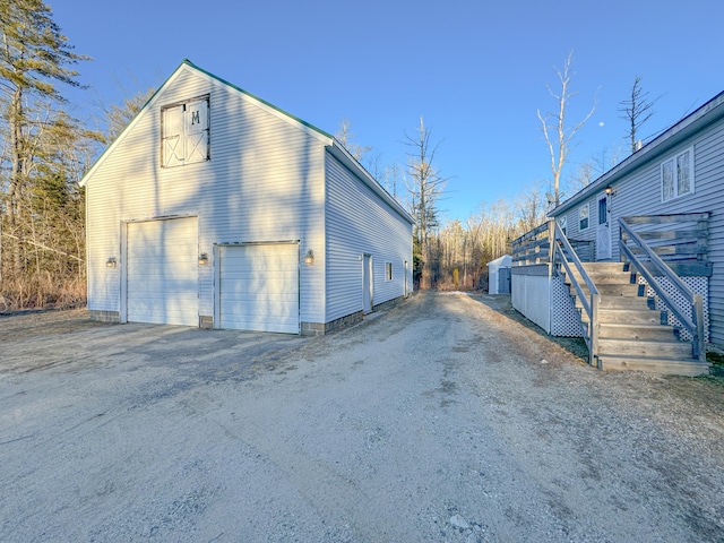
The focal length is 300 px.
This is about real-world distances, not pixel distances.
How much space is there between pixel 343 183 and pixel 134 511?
7.67 metres

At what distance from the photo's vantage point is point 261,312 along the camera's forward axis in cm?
773

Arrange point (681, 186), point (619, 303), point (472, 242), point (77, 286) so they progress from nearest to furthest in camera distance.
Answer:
point (619, 303), point (681, 186), point (77, 286), point (472, 242)

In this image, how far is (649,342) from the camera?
4.32 meters

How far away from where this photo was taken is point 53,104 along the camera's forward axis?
549 inches

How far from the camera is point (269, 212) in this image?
7543 mm

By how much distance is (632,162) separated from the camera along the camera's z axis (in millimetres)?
7488

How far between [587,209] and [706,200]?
5.61 m

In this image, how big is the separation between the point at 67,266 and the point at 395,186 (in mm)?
22016

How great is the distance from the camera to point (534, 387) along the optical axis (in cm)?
377

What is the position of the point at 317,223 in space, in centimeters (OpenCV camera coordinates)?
(-107, -115, 720)

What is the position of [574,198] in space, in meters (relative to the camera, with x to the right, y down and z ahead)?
(7.97, -2.74, 11.34)

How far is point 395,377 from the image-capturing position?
13.9 feet

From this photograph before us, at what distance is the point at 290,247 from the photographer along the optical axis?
756 cm

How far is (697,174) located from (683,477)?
661cm

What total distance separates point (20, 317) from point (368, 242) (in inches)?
447

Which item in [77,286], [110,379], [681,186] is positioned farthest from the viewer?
[77,286]

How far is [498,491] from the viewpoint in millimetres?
1974

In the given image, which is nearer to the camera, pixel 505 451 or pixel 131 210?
pixel 505 451

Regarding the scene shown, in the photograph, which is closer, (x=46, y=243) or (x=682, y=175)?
(x=682, y=175)

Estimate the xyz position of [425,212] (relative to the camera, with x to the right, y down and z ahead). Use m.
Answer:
(5.15, -4.79, 24.30)

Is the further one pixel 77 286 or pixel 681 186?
pixel 77 286

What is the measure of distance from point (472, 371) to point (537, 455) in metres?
2.04
